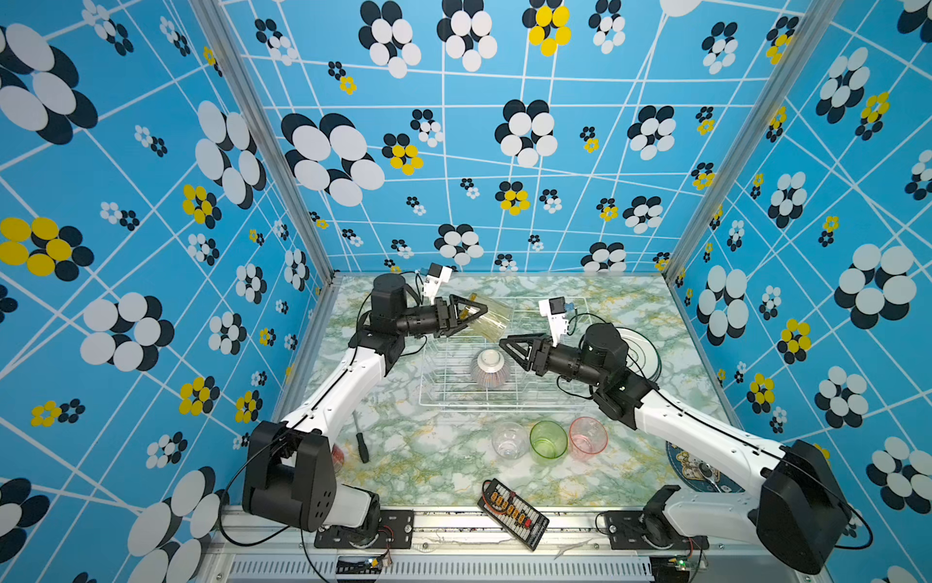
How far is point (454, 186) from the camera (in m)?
1.024
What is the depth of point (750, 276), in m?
0.907
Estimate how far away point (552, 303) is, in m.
0.672
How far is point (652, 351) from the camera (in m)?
0.989
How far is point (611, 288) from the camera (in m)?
1.190
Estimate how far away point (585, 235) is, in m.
1.152
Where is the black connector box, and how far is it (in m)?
(522, 522), 0.747 m
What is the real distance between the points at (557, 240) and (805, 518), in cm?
90.4
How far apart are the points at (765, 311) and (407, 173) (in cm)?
97.0
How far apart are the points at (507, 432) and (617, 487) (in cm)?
27.3
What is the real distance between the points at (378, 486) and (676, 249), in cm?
112.2
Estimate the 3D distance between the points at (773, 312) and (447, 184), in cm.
87.6
